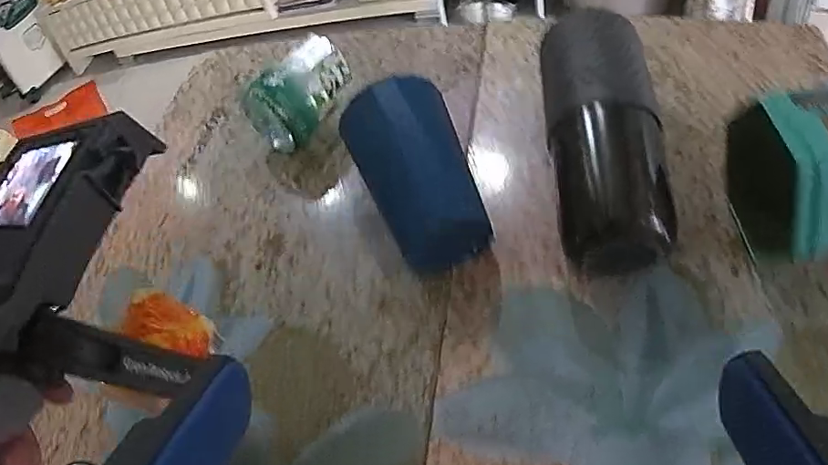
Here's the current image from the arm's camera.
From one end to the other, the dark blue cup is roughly 0.124 m.
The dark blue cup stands 0.073 m high.
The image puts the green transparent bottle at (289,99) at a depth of 0.388 m.
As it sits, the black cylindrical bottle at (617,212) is 0.077 m tall.
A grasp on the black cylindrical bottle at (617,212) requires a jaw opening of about 0.067 m.
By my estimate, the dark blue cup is 0.329 m from the camera.
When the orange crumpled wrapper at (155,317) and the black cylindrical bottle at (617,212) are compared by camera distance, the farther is the black cylindrical bottle.
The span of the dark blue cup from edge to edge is 0.060 m.
